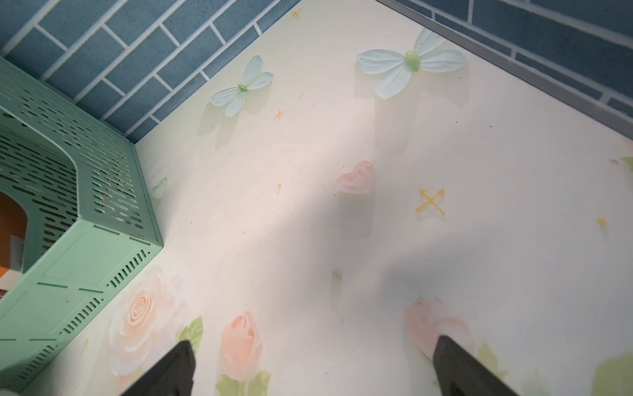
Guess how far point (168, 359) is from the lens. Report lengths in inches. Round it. The camera is 3 inches from point (168, 359).
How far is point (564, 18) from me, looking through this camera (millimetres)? Estimated at 231 millimetres.
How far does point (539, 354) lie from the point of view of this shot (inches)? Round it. Depth: 6 inches.
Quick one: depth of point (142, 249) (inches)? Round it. 11 inches.
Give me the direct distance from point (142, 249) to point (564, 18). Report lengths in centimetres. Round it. Around 48 centimetres.
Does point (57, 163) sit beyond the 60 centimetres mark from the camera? No
